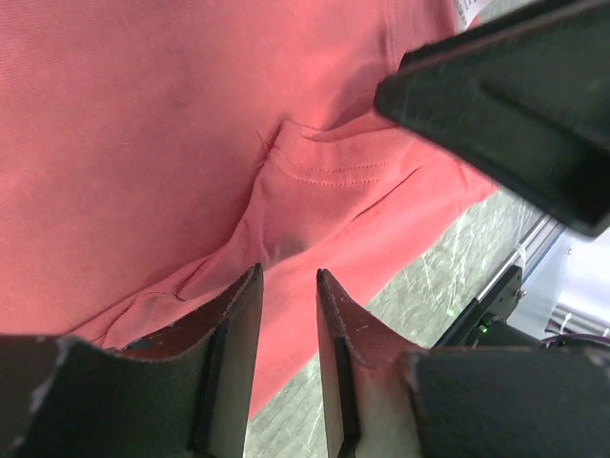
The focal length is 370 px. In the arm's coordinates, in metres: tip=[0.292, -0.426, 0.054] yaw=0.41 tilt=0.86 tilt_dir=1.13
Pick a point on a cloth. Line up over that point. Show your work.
Cloth: at (189, 142)
Spot straight below the gripper: (244, 250)
Offset right in the picture ≈ -0.021 m
Offset up in the picture ≈ 0.050 m
Picture right, in the arm's axes = (cos(yaw), sin(yaw)) = (cos(0.41), sin(0.41)) = (0.917, 0.399)
Picture up, in the arm's axes = (-sin(yaw), cos(yaw)) = (-0.399, 0.917)
Move = offset right * picture right + offset up * picture up = -0.021 * (0.917, 0.399) + 0.050 * (-0.399, 0.917) = (-0.039, 0.037) m
Goal = tip + move = (0.292, -0.426) + (-0.039, 0.037) = (0.253, -0.389) m
Length of the move = sqrt((-0.039)^2 + 0.037^2) = 0.054 m
Lined up already (within 0.02 m)? 0.054 >= 0.02, so no
